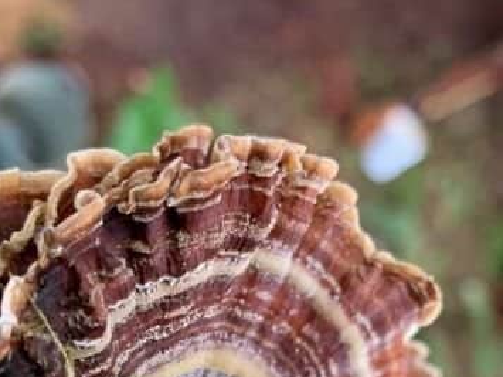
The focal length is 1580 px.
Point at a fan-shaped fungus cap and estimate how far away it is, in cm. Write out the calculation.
Location: (216, 318)
Edge pixels: (3, 309), (428, 322)
Apparent span = √((428 - 3)² + (322 - 309)²) = 425 px
True span ≈ 5.0 cm
Depth = focal length · true span / apparent span = 1580 · 5.0 / 425 = 18.6 cm
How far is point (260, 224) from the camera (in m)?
0.184
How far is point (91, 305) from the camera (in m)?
0.177
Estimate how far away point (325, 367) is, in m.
0.193
